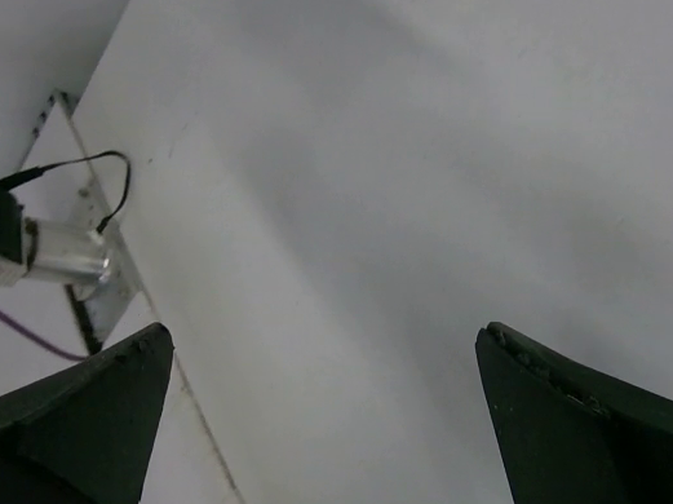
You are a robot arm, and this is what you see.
What is the true 3D distance from pixel (295, 445) to pixel (647, 294)?

24.4 centimetres.

Please tell me the depth of pixel (27, 376) as seen from the camera.

65.6 centimetres.

Pixel (88, 485) from pixel (27, 376), distance?

67.8 centimetres.

What is the true 3D distance from pixel (133, 281) to pixel (543, 477)?

49.5 centimetres.

Tell me: pixel (543, 477) or pixel (133, 281), which is nearer the camera?

Pixel (543, 477).

Report the depth value at pixel (295, 445).

36.0 centimetres.

I'm trying to figure out if pixel (455, 238) or pixel (88, 485) is closer to the camera. Which?

Pixel (88, 485).

